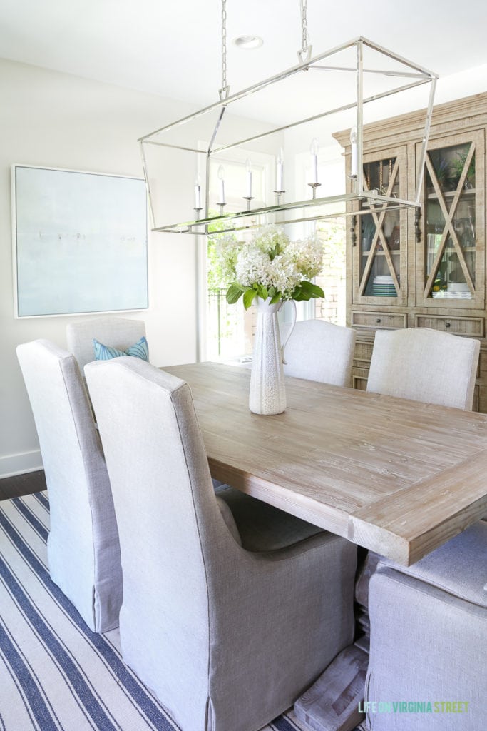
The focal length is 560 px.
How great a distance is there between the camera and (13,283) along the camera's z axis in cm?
351

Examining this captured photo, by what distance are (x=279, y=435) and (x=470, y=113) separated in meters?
2.58

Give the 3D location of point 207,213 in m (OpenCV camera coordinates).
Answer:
(-0.18, -0.76, 2.82)

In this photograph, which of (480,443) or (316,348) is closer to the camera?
(480,443)

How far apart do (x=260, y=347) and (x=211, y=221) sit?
2.33 feet

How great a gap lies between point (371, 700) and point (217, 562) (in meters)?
0.55

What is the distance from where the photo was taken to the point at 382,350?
2.55m

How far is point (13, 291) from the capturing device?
3516 mm

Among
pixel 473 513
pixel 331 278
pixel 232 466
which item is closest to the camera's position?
pixel 473 513

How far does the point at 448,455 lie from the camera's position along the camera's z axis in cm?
153

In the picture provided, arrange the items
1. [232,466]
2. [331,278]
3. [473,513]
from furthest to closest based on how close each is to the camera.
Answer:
[331,278], [232,466], [473,513]

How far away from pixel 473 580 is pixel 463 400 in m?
1.09

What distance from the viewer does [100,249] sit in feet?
12.7

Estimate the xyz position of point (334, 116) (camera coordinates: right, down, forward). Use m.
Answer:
(0.74, -2.03, 4.56)

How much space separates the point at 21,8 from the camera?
2.76 meters

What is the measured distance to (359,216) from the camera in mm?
4031

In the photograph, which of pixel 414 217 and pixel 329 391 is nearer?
pixel 329 391

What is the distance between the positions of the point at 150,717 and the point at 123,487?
2.13ft

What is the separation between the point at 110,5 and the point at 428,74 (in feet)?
5.66

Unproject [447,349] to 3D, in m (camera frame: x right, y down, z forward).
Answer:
(0.85, -0.07, 2.32)

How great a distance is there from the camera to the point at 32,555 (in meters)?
2.51

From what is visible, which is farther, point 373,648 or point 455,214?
point 455,214

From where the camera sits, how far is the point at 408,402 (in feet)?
7.13
